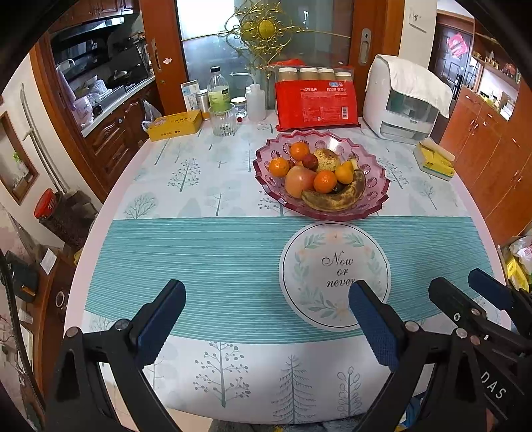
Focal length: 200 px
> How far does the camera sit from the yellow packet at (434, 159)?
approximately 44.3 centimetres
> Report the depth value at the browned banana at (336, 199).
approximately 35.3 centimetres
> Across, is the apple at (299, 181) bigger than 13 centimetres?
no
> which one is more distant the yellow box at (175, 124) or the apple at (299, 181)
the yellow box
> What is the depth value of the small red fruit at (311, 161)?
approximately 39.5 centimetres
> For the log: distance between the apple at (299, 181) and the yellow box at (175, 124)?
approximately 48.2 centimetres
